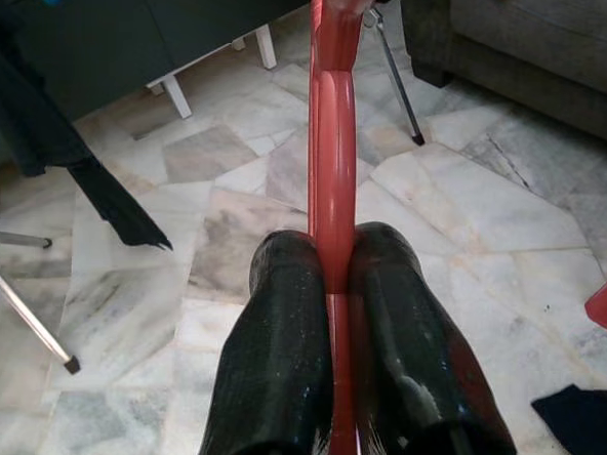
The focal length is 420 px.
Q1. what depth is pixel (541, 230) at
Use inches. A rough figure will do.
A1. 39 in.

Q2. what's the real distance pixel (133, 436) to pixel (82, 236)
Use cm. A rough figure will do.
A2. 62 cm.

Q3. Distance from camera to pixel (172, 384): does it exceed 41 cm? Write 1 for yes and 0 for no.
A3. 1

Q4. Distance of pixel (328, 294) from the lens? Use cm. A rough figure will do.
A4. 9 cm.

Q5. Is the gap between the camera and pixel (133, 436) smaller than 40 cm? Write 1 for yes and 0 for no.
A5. 0

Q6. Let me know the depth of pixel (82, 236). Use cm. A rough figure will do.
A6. 122 cm.

